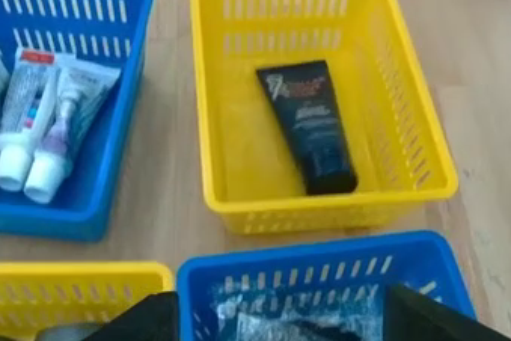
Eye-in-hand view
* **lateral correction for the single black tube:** right
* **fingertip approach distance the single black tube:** 7 in
